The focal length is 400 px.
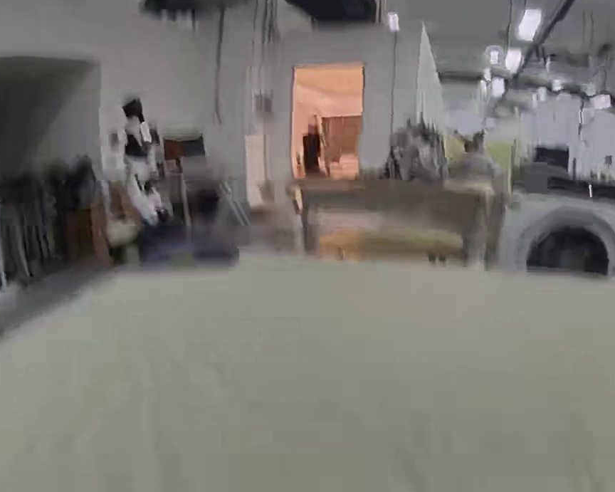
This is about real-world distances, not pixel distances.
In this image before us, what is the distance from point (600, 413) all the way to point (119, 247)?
391.3 centimetres

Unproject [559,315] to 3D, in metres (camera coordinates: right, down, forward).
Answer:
(0.430, 0.103, 0.599)

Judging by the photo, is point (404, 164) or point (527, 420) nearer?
point (527, 420)

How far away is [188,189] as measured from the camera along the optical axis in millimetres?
5555

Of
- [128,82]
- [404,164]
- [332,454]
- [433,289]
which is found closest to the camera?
[332,454]

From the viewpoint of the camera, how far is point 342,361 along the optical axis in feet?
1.60

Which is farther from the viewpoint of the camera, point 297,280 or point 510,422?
point 297,280

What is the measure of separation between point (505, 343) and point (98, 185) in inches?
194.11

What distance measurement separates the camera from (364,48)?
602.7 centimetres

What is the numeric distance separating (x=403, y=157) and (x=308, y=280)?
1.09 metres

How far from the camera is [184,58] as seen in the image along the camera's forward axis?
5.72m

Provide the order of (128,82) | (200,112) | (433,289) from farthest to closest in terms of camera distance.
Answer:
(200,112) → (128,82) → (433,289)

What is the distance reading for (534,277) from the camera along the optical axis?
0.80 m

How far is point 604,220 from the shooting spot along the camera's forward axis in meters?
1.29

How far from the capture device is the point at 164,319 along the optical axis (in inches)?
25.81

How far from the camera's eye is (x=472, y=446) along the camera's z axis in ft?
1.04

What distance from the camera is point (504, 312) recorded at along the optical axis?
24.30 inches

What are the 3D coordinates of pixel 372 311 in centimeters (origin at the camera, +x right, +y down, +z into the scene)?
(10.3, 10.4, 63.9)

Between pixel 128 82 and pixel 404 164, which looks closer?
pixel 404 164

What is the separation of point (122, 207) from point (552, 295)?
474.8 cm

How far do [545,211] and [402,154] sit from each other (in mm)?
647

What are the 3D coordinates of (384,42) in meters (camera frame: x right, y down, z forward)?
(0.948, -3.201, 5.898)

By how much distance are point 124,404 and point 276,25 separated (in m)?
7.05
